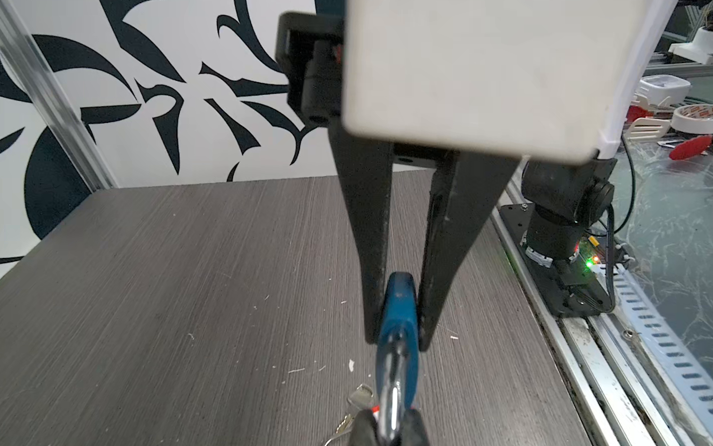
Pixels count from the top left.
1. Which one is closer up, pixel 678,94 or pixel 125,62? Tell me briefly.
That's pixel 125,62.
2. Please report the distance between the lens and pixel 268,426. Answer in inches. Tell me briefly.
Estimated at 12.2 in.
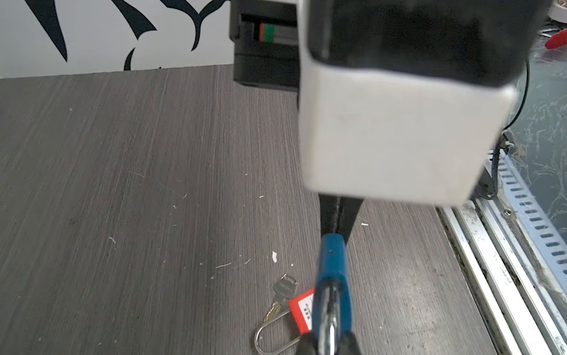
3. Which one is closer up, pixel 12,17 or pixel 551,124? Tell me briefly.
That's pixel 551,124.
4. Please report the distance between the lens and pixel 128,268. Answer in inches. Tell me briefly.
Estimated at 13.8 in.
